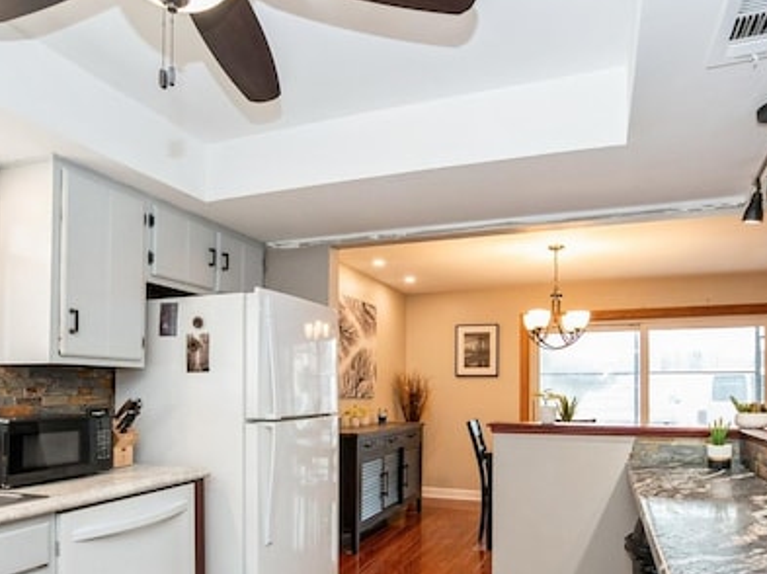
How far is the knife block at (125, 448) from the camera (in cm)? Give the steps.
Edges: (128, 430), (125, 467)
Actual size: about 17.4 cm
Size in pixels = sqrt((128 - 125)^2 + (467 - 430)^2) = 37 px
Focal length: about 580 px
Depth = focal length * actual size / size in pixels = 580 * 17.4 / 37 = 272.8 cm
